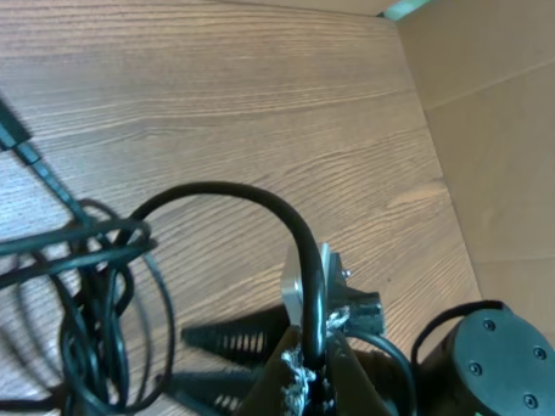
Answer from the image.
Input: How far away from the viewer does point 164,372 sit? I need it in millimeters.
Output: 439 millimeters.
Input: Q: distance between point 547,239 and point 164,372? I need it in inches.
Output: 30.6 inches.
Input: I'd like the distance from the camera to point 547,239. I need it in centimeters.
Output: 77.6 centimeters.
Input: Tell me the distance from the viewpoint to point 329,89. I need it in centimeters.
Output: 69.2 centimeters.
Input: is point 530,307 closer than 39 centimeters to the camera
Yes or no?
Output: No.
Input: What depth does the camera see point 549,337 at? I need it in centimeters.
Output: 82.9 centimeters.
